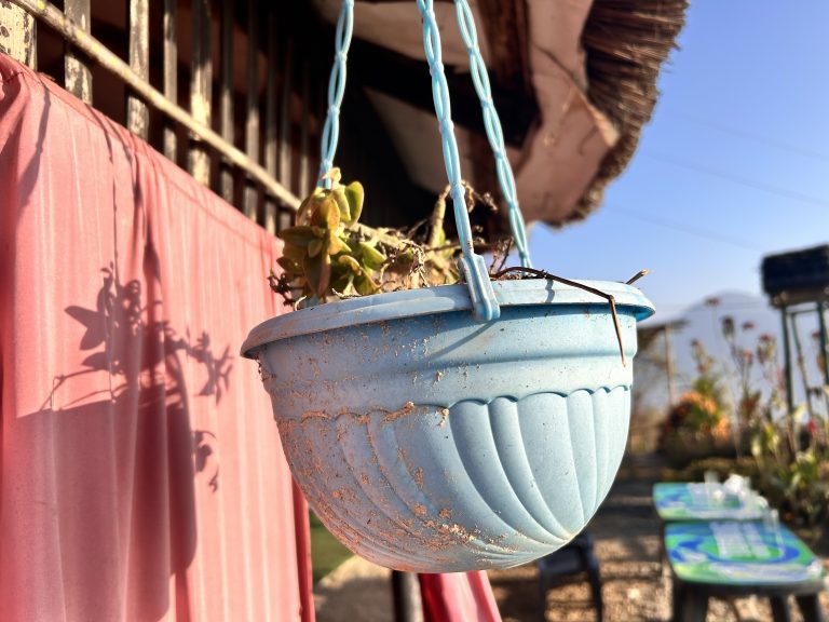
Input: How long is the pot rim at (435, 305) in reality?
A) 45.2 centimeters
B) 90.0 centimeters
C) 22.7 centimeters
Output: C) 22.7 centimeters
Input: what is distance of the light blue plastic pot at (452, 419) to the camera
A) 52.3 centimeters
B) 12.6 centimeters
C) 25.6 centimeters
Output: A) 52.3 centimeters
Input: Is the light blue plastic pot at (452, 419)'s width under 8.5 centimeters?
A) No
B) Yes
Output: A) No
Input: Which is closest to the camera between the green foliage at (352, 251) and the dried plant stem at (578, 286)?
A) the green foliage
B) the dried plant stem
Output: B) the dried plant stem
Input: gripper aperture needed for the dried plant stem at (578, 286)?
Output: 0.4 centimeters
